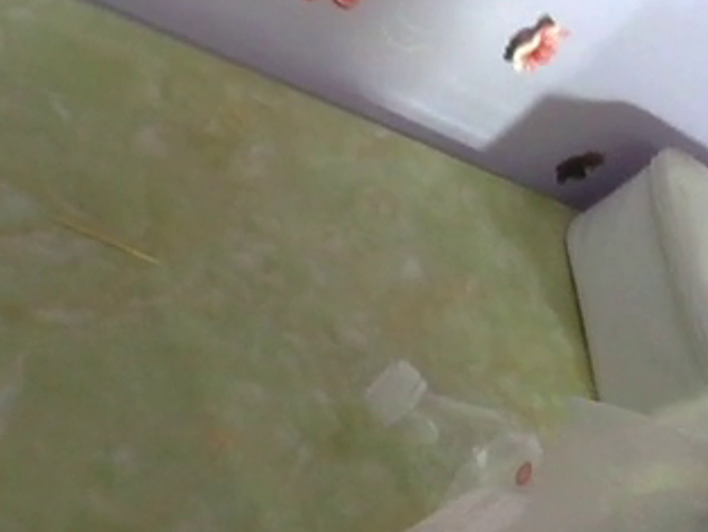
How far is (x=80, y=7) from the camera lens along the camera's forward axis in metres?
0.50

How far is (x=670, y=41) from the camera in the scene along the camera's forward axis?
628 mm

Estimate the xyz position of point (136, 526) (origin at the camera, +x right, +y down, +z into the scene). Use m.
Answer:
(-0.091, 0.109, 0.366)

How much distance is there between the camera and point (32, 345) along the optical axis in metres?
0.38

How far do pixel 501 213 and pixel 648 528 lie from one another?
55.2 cm

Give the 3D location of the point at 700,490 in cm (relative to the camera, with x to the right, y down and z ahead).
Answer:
(4.8, 3.1, 12.5)

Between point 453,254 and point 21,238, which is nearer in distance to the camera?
point 21,238

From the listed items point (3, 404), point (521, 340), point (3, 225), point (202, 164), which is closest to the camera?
point (3, 404)

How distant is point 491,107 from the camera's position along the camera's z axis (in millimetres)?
660

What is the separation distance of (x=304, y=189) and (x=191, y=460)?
20.1 cm

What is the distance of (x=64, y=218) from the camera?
16.61 inches

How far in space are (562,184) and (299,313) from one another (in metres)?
0.34

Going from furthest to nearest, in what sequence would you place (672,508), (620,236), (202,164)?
1. (620,236)
2. (202,164)
3. (672,508)

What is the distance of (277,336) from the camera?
0.47 metres

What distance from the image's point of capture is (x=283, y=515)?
16.30 inches

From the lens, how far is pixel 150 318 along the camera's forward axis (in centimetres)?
42.4

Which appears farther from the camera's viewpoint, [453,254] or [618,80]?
[618,80]

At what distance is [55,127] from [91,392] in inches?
5.70

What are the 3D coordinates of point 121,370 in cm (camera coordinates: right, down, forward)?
(-10.6, 4.7, 39.9)

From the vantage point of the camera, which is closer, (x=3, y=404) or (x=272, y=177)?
(x=3, y=404)

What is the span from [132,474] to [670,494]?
29.4cm

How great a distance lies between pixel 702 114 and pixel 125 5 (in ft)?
1.44

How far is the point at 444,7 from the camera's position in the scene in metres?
0.58
